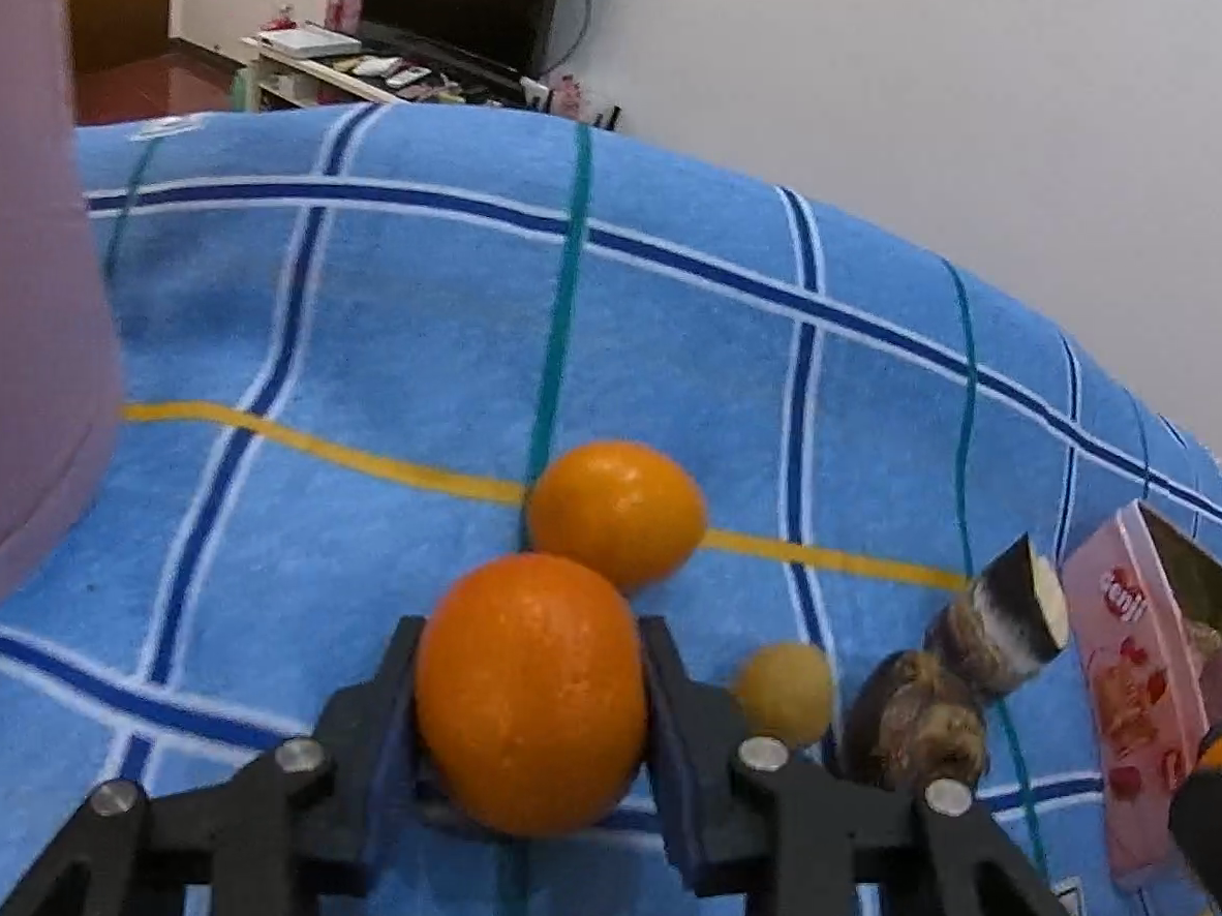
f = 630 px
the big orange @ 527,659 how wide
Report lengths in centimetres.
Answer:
3.5 centimetres
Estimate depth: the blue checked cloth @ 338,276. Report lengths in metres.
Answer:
0.170 metres
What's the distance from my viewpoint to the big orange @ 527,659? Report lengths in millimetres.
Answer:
87 millimetres
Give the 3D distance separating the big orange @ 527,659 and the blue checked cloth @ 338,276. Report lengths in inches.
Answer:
5.1 inches
